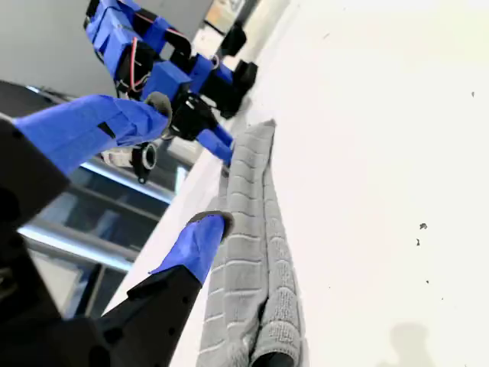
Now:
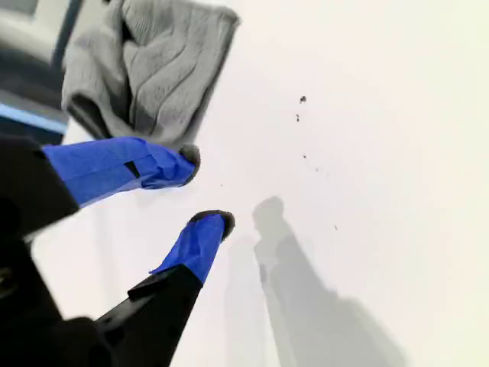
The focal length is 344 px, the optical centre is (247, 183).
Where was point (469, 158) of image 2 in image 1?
out of view
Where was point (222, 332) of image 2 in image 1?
out of view
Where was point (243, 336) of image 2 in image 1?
out of view
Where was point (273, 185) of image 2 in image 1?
[398, 312]
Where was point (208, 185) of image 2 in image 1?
[325, 298]
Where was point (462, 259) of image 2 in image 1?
out of view
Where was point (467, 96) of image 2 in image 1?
out of view
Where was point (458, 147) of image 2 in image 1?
out of view
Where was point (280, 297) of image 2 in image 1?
out of view
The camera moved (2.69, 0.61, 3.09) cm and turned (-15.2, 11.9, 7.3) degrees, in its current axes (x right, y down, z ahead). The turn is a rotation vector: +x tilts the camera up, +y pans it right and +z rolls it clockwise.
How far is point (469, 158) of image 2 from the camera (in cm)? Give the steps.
In image 1: out of view, so can't triangulate
Depth by eye ≈ 10.4 cm
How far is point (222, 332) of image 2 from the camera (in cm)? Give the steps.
In image 1: out of view, so can't triangulate
Depth by eye ≈ 15.8 cm
